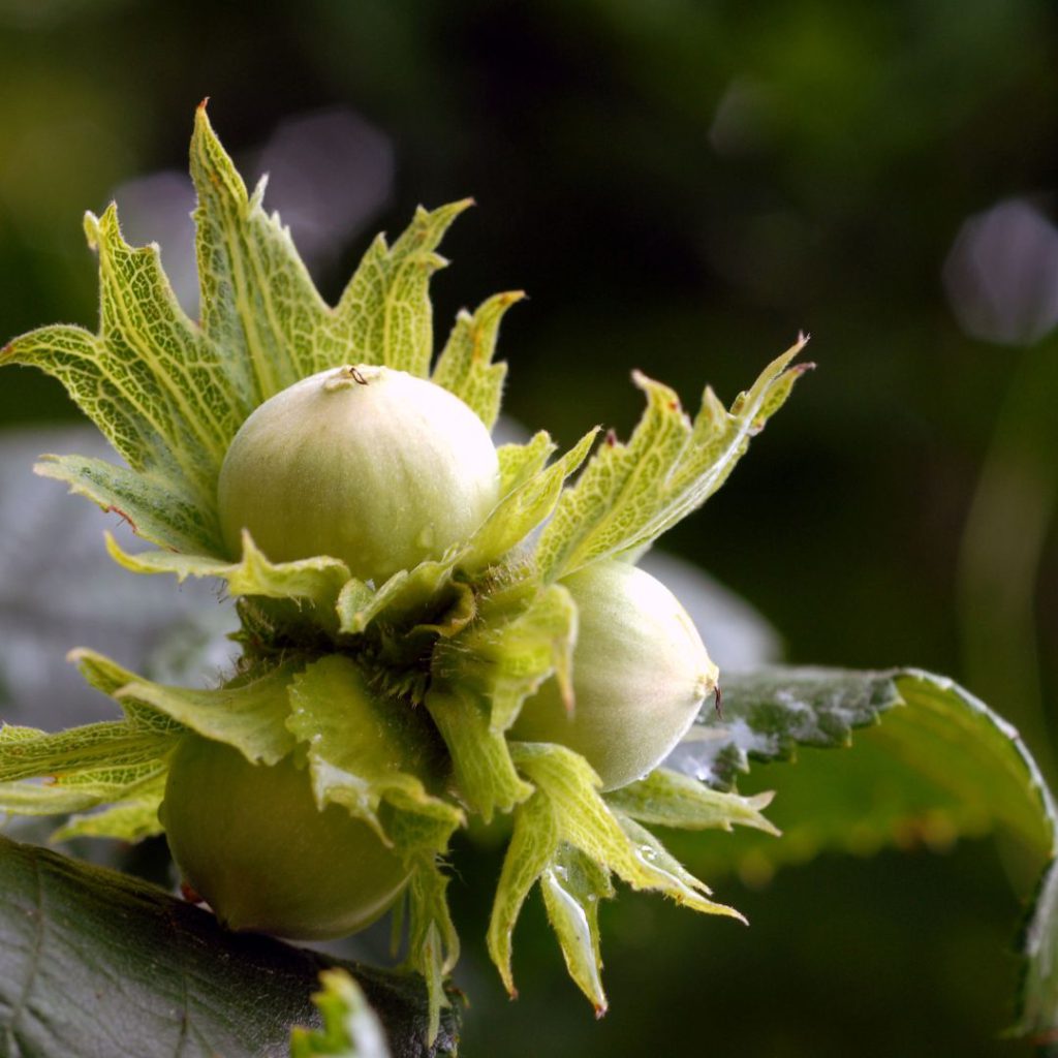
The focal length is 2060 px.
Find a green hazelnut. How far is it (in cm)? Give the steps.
Location: (358, 473)
Edges: (218, 486), (497, 460)
Size in the image = sqrt((497 - 218)^2 + (486 - 460)^2) = 280 px
True size: about 1.6 cm
Depth = focal length * true size / size in the image = 2060 * 1.6 / 280 = 11.8 cm
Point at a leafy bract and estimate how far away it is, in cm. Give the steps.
Location: (581, 862)
Edges: (556, 745), (604, 1009)
Size in the image = sqrt((604 - 556)^2 + (1009 - 745)^2) = 268 px
True size: about 1.5 cm
Depth = focal length * true size / size in the image = 2060 * 1.5 / 268 = 11.5 cm
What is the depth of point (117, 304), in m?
0.123
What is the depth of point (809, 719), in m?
0.142
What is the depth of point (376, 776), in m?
0.114
